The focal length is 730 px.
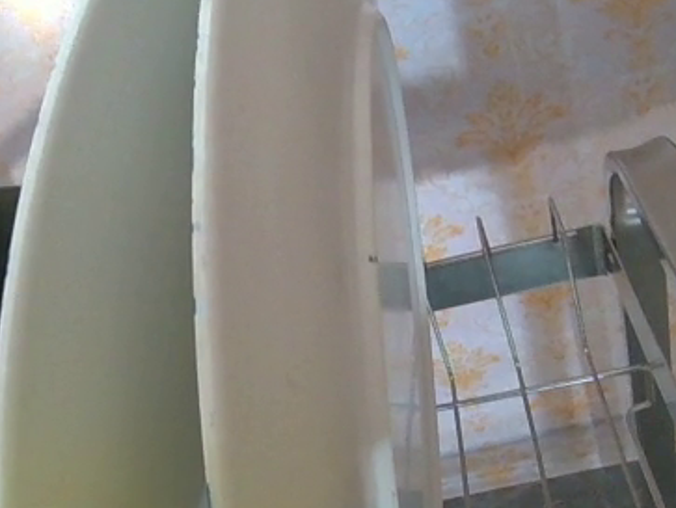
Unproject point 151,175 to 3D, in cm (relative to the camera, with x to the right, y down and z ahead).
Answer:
(-2.6, -1.1, 10.3)

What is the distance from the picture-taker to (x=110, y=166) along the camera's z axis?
3.89 inches

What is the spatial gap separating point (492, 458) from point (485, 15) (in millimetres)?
375

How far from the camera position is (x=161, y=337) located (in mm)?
100

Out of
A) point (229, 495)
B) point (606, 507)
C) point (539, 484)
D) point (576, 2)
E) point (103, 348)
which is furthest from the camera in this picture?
point (539, 484)

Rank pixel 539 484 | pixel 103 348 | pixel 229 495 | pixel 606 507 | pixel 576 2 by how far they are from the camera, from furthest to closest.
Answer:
1. pixel 539 484
2. pixel 606 507
3. pixel 576 2
4. pixel 103 348
5. pixel 229 495

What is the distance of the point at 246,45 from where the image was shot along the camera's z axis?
90mm

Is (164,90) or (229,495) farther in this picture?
(164,90)

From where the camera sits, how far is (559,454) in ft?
1.974

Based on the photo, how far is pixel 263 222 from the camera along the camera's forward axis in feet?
0.278

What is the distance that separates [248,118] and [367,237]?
0.029m

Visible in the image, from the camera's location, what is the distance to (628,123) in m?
0.409

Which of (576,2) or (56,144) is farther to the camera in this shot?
(576,2)

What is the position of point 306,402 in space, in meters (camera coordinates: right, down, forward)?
(-0.004, 0.018, 0.086)

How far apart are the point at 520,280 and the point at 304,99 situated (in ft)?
0.844

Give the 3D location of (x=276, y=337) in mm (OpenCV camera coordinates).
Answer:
(-7, 10, 83)

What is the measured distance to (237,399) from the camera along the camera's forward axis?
0.076 metres

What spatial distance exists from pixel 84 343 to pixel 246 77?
3.9 cm

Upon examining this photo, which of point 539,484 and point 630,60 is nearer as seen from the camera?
point 630,60

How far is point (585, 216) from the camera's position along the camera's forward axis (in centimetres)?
45.0

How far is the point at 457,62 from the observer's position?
0.386 meters

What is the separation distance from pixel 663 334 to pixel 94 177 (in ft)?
0.808
